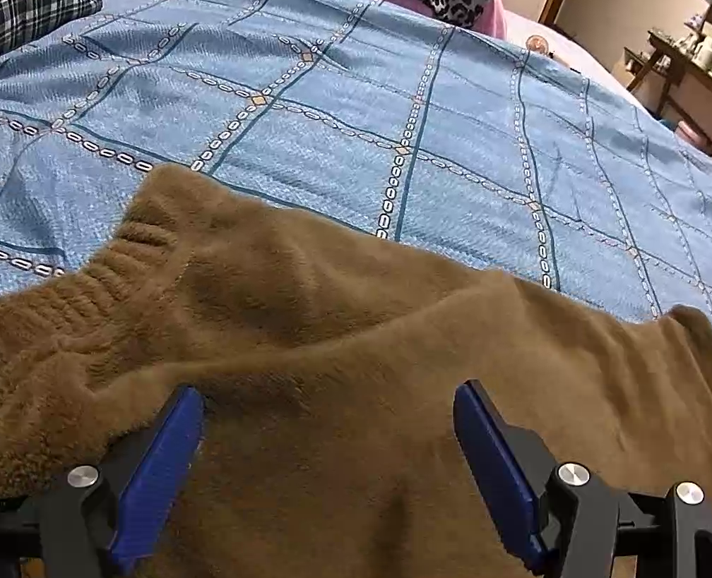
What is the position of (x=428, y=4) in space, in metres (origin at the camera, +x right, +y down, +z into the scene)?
(0.184, -0.673, 0.871)

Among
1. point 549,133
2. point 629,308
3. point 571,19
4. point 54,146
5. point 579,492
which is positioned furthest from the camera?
point 571,19

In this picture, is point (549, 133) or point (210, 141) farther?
point (549, 133)

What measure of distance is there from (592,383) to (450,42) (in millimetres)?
568

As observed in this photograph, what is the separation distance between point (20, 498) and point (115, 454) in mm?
25

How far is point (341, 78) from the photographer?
1.390 ft

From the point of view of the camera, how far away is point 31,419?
3.43 inches

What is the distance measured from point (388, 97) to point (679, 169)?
577 mm

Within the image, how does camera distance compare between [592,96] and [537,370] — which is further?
[592,96]

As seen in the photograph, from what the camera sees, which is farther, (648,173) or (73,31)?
(648,173)

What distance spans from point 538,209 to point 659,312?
0.15 m

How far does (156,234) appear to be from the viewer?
0.16 meters

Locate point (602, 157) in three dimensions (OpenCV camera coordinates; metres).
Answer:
(0.348, -0.179, 0.522)

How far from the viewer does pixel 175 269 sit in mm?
151

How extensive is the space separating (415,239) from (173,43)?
12.57 inches

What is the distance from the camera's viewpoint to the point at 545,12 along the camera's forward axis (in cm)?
311.9

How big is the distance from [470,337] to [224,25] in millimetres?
479

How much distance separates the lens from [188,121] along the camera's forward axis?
0.31 metres

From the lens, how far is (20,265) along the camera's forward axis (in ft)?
0.57

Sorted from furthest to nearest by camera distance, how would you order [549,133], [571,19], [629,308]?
1. [571,19]
2. [549,133]
3. [629,308]

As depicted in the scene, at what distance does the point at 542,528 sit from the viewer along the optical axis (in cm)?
6.6

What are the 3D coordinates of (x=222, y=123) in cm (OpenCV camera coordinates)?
(-10.3, -13.0, 31.4)

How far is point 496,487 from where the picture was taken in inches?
3.29
